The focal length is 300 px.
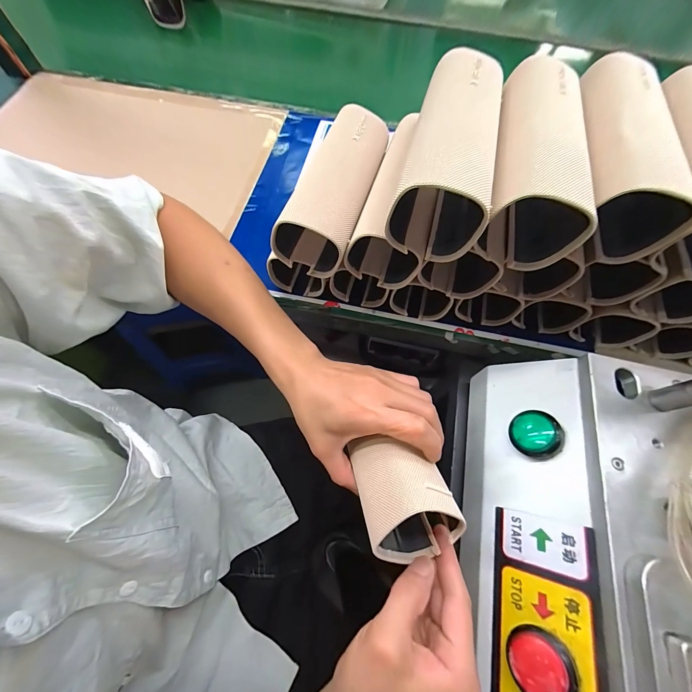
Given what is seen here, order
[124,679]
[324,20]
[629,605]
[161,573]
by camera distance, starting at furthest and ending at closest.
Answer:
[324,20] > [124,679] > [161,573] > [629,605]

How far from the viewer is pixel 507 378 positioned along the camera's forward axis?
1.119 feet

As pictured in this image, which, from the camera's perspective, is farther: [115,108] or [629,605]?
[115,108]

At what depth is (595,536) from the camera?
23.7cm

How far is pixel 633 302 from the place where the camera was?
29.7 centimetres

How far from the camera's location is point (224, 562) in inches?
15.36

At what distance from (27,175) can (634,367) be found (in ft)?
1.67

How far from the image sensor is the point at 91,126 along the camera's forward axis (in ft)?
1.76

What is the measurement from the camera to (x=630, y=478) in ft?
0.80

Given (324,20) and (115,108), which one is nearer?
(115,108)

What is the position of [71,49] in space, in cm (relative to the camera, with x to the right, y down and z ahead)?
(-63.7, -68.8, 70.2)

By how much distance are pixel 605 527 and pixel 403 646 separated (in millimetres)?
176

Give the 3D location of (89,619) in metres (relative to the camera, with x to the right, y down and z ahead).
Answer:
(-0.200, 0.213, 0.236)

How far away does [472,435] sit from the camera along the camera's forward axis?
36.5cm

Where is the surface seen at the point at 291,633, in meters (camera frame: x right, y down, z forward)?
(-0.069, 0.366, 0.385)

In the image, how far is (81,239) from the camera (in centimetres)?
22.1

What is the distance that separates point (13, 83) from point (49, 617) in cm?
81.6

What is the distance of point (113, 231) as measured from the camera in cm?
25.3

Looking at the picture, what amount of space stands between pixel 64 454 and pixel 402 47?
1147 mm

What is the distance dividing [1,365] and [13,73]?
0.70 meters

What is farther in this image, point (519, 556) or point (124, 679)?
point (124, 679)

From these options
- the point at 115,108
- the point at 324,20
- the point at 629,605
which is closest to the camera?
the point at 629,605

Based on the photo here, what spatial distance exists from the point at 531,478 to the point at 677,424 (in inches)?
5.25
